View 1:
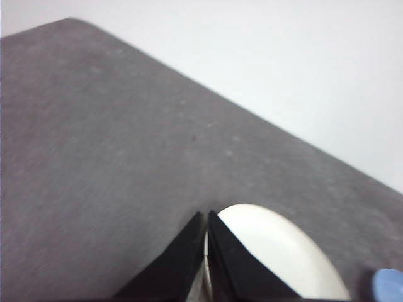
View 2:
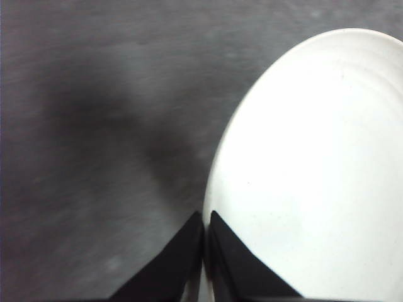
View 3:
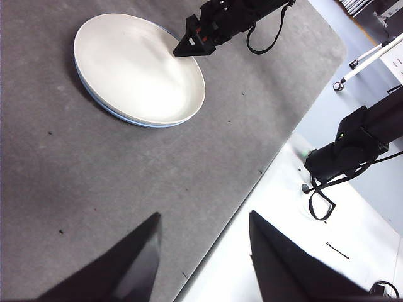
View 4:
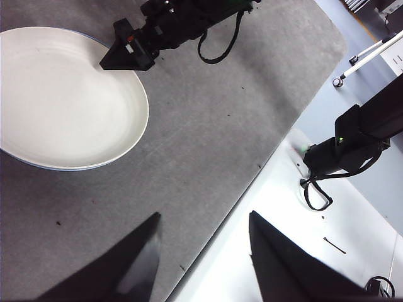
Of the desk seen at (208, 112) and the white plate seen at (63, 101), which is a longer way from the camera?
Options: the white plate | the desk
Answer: the desk
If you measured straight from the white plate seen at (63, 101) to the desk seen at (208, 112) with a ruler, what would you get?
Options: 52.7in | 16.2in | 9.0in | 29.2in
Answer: 9.0in
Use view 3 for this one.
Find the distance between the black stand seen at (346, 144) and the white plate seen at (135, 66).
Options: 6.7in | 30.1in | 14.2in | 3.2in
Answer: 14.2in
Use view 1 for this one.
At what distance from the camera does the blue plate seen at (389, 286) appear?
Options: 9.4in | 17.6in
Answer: 17.6in
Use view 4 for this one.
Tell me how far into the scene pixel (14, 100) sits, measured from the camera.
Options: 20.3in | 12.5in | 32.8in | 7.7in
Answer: 12.5in
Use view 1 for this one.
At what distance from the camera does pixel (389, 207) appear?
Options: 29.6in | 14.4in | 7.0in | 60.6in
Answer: 29.6in
